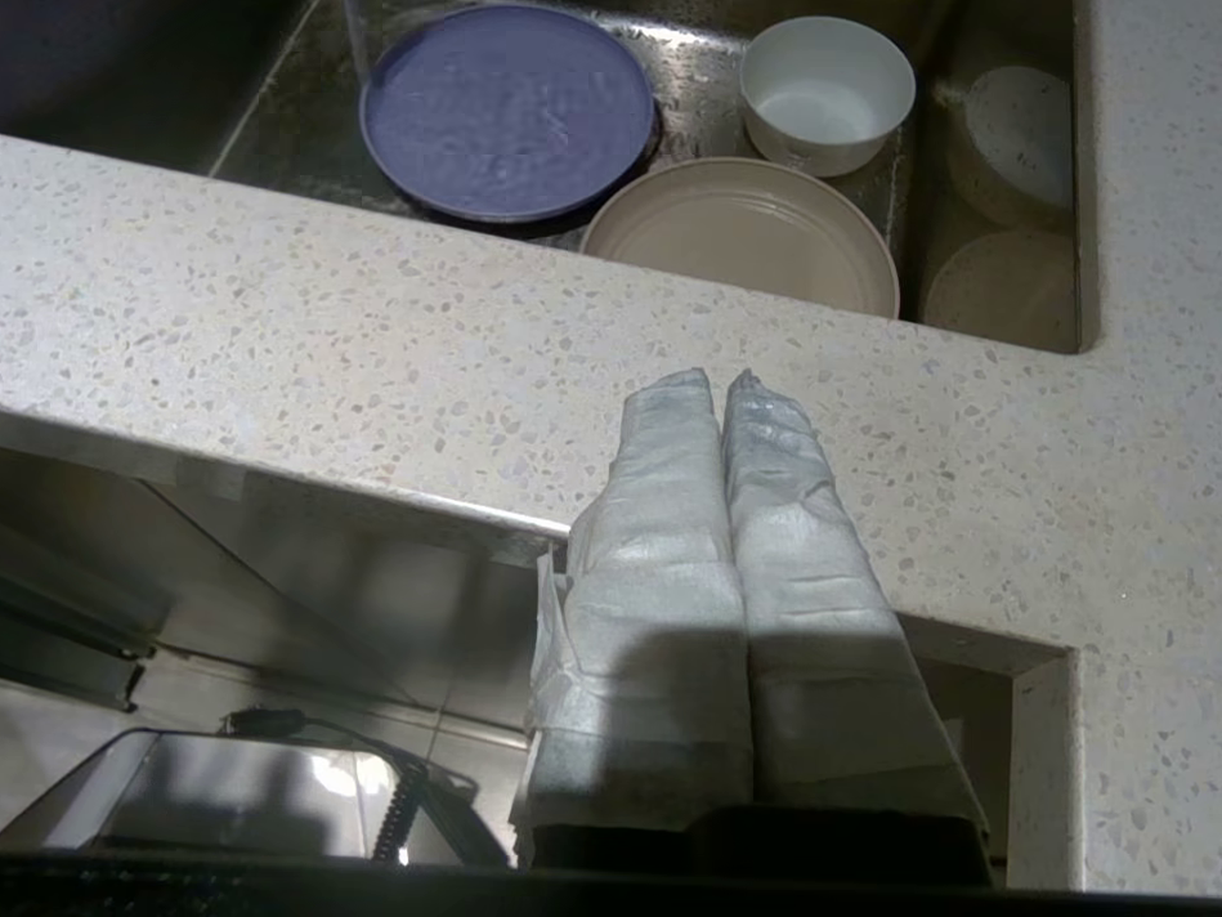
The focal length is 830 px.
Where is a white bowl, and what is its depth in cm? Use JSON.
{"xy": [827, 93], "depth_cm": 59.9}
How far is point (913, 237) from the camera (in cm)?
54.1
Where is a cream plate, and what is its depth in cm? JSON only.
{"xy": [741, 235], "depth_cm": 54.3}
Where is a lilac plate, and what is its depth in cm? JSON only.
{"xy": [509, 111], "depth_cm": 57.2}
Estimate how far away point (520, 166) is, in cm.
55.3
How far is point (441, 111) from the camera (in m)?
0.57
